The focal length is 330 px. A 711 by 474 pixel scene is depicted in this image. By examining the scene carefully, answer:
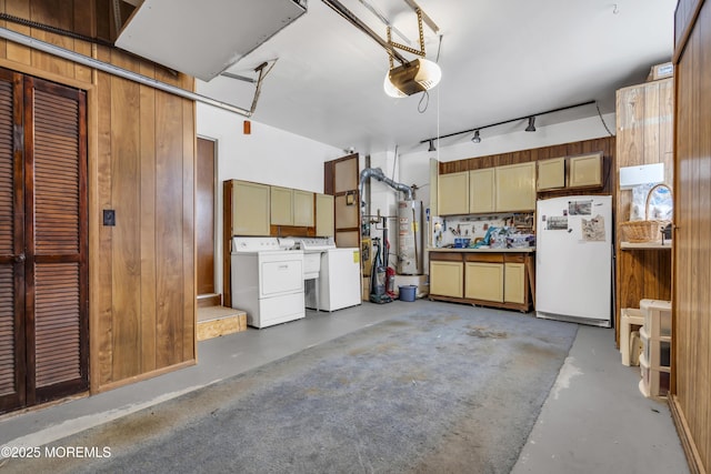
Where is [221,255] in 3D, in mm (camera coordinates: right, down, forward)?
(-1827, 258, 4465)

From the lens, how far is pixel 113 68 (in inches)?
88.2

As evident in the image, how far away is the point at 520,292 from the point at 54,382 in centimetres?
499

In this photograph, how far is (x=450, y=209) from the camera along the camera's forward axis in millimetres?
5668

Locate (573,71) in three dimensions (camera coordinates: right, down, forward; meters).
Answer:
(2.34, -1.77, 3.50)

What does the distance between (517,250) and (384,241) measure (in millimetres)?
2164

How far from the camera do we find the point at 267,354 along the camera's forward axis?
2996 mm

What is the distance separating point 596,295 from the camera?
12.9 feet

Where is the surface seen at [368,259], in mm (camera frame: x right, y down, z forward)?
(236, 411, 6055)

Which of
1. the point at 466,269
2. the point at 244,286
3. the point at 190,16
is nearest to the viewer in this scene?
the point at 190,16

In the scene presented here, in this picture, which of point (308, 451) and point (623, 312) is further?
point (623, 312)

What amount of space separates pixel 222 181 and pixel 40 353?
9.52ft

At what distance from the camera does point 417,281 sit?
19.2ft

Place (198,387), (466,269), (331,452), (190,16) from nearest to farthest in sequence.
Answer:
(331,452)
(190,16)
(198,387)
(466,269)

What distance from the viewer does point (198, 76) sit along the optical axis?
8.48 ft

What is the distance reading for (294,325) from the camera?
402 centimetres

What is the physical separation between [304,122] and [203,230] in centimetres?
216

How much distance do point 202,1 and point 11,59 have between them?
1.18 meters

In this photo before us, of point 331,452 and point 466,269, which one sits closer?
point 331,452

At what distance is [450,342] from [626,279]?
174 centimetres

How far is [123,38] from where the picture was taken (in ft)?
6.88

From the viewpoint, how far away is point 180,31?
2045mm

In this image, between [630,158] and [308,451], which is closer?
[308,451]
